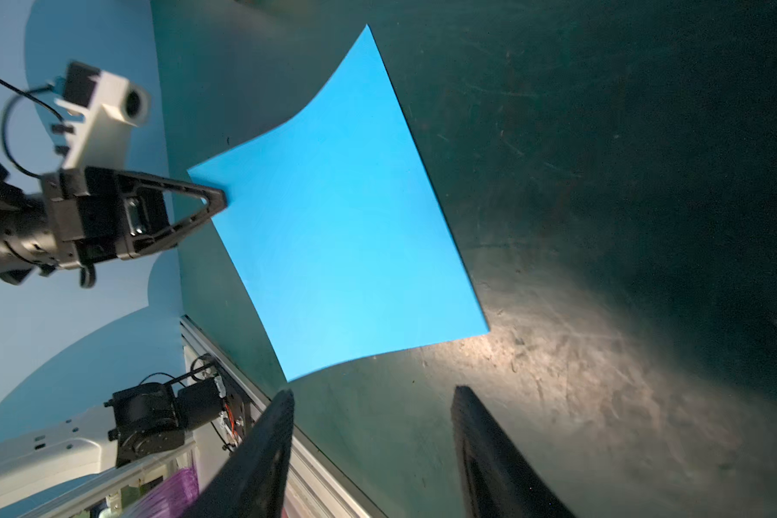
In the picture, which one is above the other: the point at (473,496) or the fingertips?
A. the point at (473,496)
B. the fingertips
B. the fingertips
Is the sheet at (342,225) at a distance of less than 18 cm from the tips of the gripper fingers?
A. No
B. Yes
B. Yes
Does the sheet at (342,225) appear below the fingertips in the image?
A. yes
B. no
B. no
